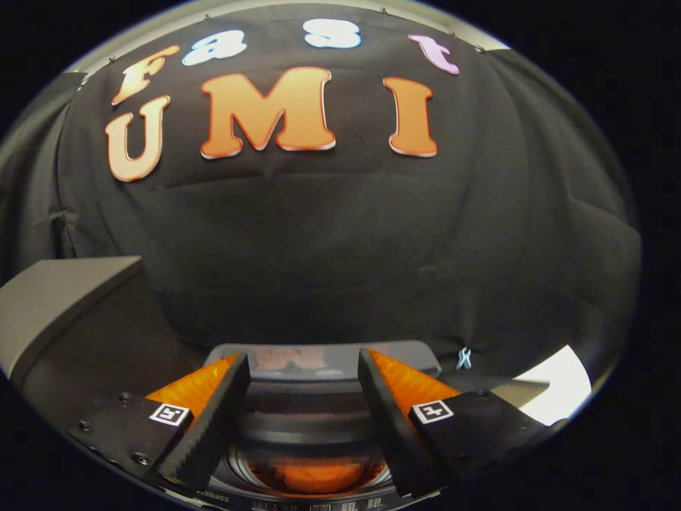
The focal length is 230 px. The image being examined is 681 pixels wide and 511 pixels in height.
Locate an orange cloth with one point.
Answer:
(306, 475)

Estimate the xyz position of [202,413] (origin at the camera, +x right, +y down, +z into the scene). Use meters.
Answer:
(-0.055, 0.078, 0.060)

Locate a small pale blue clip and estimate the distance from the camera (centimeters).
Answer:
(464, 358), 105.4 centimeters

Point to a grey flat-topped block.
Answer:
(58, 299)

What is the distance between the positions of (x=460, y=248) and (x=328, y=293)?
1.746 feet

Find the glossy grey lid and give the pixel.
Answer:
(405, 355)

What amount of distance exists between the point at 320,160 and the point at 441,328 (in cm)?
95.0

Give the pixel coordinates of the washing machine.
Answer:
(306, 419)

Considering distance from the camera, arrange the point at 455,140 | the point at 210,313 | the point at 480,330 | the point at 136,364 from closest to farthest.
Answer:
the point at 136,364
the point at 455,140
the point at 210,313
the point at 480,330

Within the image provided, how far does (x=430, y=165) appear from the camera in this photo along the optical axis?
0.638 meters

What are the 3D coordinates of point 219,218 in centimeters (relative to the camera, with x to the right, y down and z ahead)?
(-35.7, -13.1, 60.7)

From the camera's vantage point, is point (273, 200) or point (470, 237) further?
point (470, 237)

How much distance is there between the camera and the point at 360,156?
601 mm

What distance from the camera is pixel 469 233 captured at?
762 millimetres

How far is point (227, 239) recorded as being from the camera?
2.100ft

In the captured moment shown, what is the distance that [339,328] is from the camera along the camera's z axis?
0.845m

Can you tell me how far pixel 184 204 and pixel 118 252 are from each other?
432 millimetres

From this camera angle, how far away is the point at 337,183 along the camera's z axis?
24.62 inches

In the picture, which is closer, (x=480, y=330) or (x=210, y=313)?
(x=210, y=313)

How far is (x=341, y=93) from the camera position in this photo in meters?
0.507

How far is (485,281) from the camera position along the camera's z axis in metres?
0.874

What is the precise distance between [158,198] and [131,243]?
25.4 centimetres
